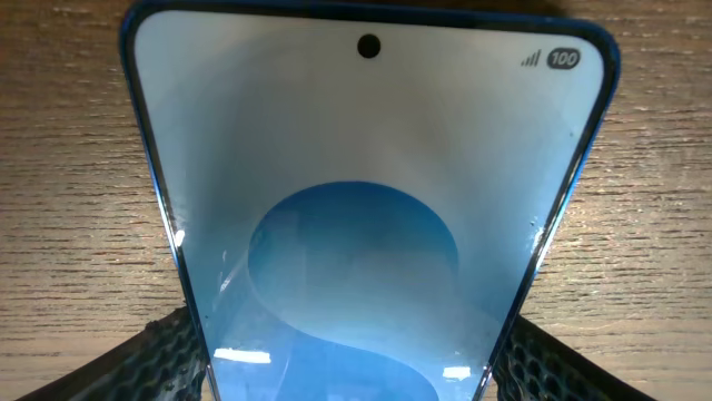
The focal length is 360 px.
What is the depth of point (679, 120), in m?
0.070
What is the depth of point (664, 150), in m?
0.073
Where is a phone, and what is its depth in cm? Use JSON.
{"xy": [369, 133], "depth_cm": 6.0}
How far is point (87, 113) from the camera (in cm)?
6.9
